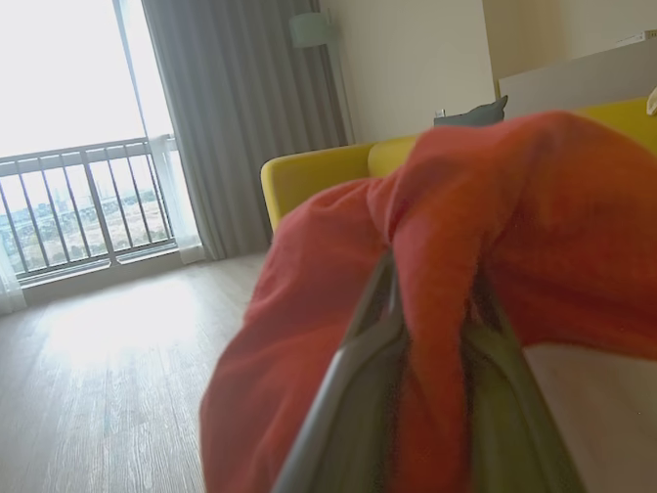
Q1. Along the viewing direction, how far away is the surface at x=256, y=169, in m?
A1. Around 3.69m.

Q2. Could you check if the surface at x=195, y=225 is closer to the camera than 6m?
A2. yes

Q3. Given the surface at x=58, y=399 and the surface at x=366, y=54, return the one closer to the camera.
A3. That would be the surface at x=58, y=399.

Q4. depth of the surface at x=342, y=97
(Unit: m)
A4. 3.87m from the camera.

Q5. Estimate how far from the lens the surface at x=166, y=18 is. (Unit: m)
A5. It's roughly 3.38m from the lens.

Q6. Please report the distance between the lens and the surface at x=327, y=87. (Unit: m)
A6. Depth: 3.82m.

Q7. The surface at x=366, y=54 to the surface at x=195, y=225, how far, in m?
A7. 1.69m

